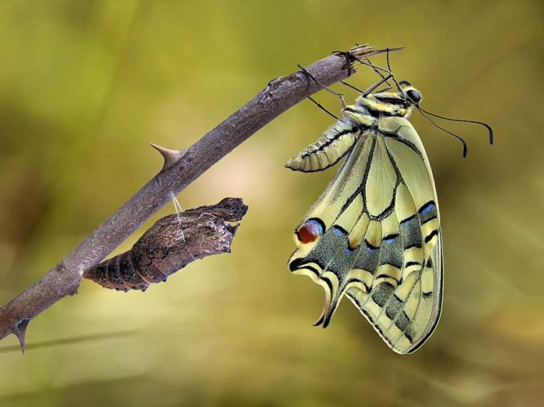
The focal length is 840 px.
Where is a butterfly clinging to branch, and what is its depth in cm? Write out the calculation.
Location: (374, 218)
Endpoints: (365, 64), (395, 351)
Size in the image = √((395 - 365)² + (351 - 64)²) = 289 px
Real size ≈ 5.3 cm
Distance = focal length × real size / size in the image = 840 × 5.3 / 289 = 15.4 cm
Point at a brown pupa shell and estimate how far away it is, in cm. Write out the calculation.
Location: (172, 246)
Endpoints: (99, 283), (246, 207)
Size in the image = √((246 - 99)² + (283 - 207)²) = 165 px
Real size ≈ 2.7 cm
Distance = focal length × real size / size in the image = 840 × 2.7 / 165 = 13.7 cm
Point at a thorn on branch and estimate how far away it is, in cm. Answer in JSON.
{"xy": [169, 156], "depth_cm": 13.4}
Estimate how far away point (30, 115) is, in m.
0.186
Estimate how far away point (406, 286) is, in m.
0.157
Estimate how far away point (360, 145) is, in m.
0.154
